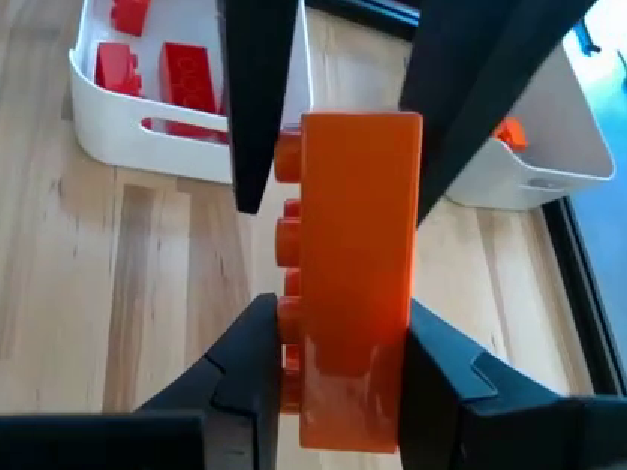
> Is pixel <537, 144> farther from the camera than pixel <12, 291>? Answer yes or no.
yes
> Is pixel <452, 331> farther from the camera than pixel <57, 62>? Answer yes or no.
no
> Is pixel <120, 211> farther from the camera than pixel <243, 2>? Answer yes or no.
yes
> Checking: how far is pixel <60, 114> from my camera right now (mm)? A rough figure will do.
305
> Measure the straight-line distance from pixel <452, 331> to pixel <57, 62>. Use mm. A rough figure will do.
334
